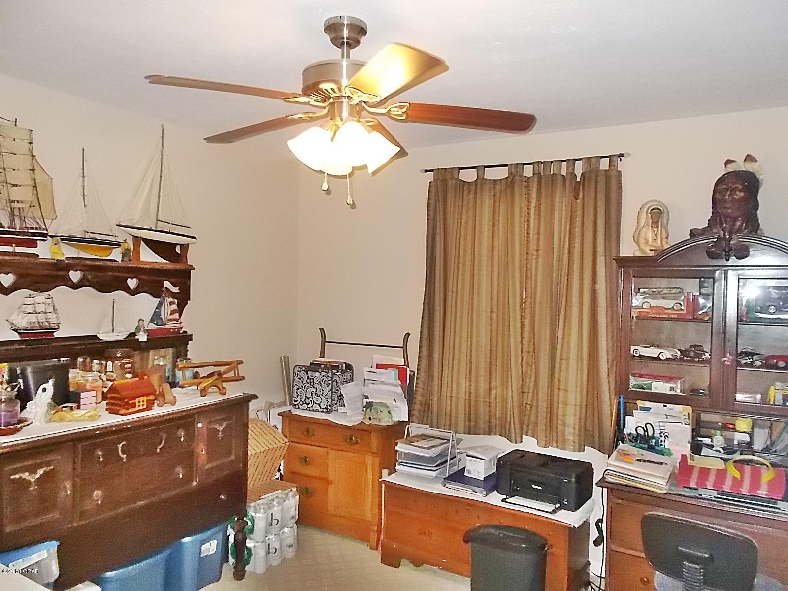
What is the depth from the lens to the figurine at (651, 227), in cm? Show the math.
Edges: (651, 200), (651, 255)
Real size across the view ≈ 25.6 cm
Size in the image = 255 - 200 = 55 px
Focal length ≈ 590 px
Distance = focal length · real size / size in the image = 590 · 25.6 / 55 = 274.6 cm
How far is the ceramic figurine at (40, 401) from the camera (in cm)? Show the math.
Edges: (54, 379), (28, 419)
Real size across the view ≈ 20.6 cm
Size in the image = √((54 - 28)² + (419 - 379)²) = 48 px
Distance = focal length · real size / size in the image = 590 · 20.6 / 48 = 253.2 cm
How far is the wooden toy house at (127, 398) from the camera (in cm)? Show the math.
Edges: (106, 396), (155, 396)
Real size across the view ≈ 23.4 cm
Size in the image = 155 - 106 = 49 px
Distance = focal length · real size / size in the image = 590 · 23.4 / 49 = 281.8 cm
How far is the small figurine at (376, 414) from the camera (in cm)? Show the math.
Edges: (363, 415), (392, 415)
Real size across the view ≈ 17.7 cm
Size in the image = 392 - 363 = 29 px
Distance = focal length · real size / size in the image = 590 · 17.7 / 29 = 360.1 cm
